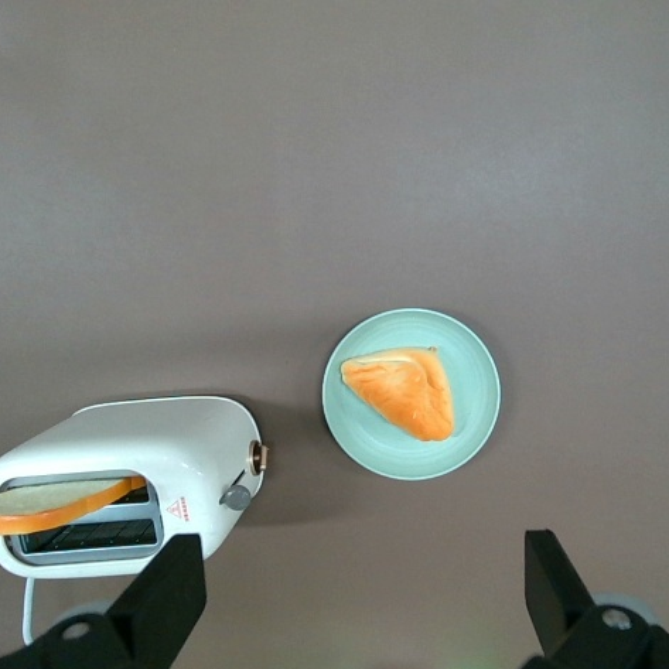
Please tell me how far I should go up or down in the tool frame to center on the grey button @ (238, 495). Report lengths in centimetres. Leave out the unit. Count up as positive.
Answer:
-13.5
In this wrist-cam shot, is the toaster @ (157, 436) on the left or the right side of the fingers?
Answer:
left
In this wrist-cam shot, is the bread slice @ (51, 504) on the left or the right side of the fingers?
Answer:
left
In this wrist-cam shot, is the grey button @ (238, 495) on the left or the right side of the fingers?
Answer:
left
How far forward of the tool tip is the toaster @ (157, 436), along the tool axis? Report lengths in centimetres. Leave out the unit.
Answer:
34.0
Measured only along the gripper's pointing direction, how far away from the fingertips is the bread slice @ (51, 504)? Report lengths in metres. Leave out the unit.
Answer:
0.265
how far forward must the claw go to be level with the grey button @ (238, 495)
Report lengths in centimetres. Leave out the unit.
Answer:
33.5
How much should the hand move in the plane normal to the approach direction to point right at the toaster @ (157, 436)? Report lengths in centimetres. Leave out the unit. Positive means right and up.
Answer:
-22.0, -8.0
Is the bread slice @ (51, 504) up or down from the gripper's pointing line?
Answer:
down
